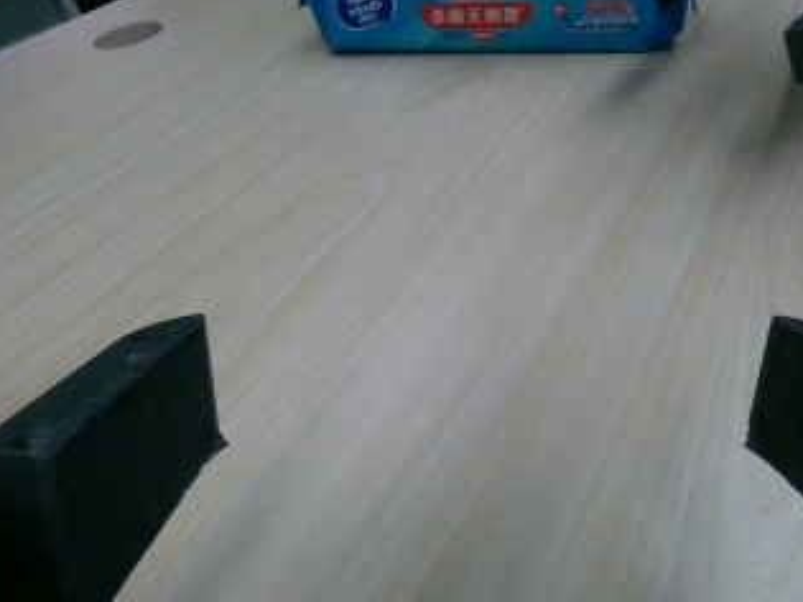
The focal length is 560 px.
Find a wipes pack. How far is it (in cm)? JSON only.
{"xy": [370, 21], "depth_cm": 30.9}
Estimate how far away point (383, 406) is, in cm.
16.2
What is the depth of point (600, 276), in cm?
18.8
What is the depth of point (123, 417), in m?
0.065
